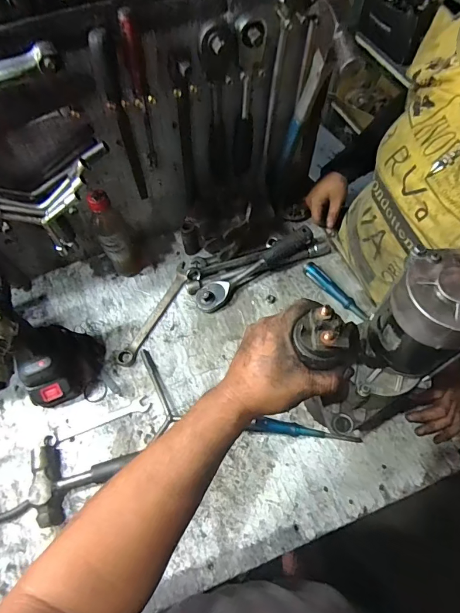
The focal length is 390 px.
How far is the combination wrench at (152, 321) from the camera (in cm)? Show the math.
Opposite edges: (186, 271), (120, 366)
Real span across the line of sight ≈ 20.9 cm
Span in pixels = √((186 − 120)² + (366 − 271)²) = 116 px
Distance = focal length × real span ÷ span in pixels = 390 × 20.9 ÷ 116 = 70.3 cm
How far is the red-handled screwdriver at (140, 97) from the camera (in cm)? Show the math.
Opposite edges: (123, 6), (155, 166)
Real span across the line of sight ≈ 22.2 cm
Span in pixels = √((155 − 123)² + (166 − 6)²) = 163 px
Distance = focal length × real span ÷ span in pixels = 390 × 22.2 ÷ 163 = 53.1 cm
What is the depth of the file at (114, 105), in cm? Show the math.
Opposite edges: (100, 27), (141, 198)
Real span across the line of sight ≈ 24.6 cm
Span in pixels = √((141 − 100)² + (198 − 27)²) = 176 px
Distance = focal length × real span ÷ span in pixels = 390 × 24.6 ÷ 176 = 54.5 cm
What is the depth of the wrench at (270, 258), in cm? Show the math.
Opposite edges: (197, 306), (310, 229)
Real span across the line of sight ≈ 25.0 cm
Span in pixels = √((310 − 197)² + (306 − 229)²) = 137 px
Distance = focal length × real span ÷ span in pixels = 390 × 25.0 ÷ 137 = 71.2 cm
